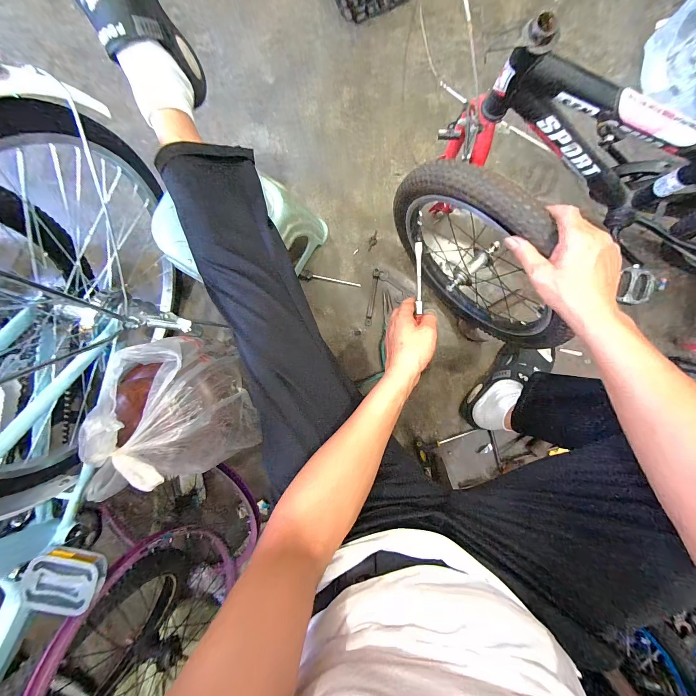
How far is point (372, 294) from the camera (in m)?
0.771
